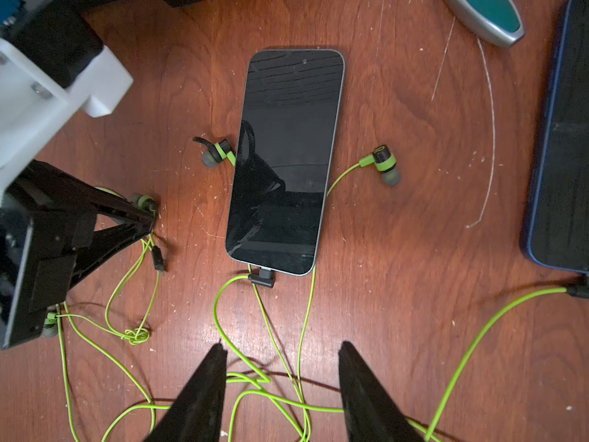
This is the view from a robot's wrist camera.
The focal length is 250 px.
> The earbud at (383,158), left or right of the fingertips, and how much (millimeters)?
right by 61 mm
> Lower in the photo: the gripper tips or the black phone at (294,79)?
the gripper tips
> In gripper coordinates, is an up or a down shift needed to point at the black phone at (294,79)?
up
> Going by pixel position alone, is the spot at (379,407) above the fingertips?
no
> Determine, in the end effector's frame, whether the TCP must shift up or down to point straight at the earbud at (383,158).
up
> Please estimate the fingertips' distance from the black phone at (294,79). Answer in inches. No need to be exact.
around 6 in
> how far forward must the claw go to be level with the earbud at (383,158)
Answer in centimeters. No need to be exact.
around 9 cm
